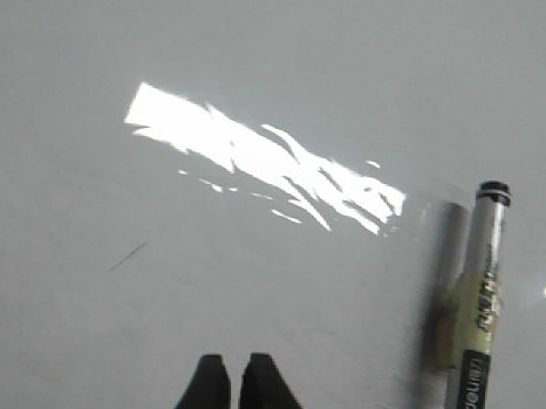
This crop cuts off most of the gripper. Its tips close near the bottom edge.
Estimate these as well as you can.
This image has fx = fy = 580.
**The marker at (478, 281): left or right of the hand? Reply in plain English.**
It's right for the marker.

**How far must I push the gripper forward so the fingertips line up with the marker, in millimetres? Reply in plain English.**
About 125 mm.

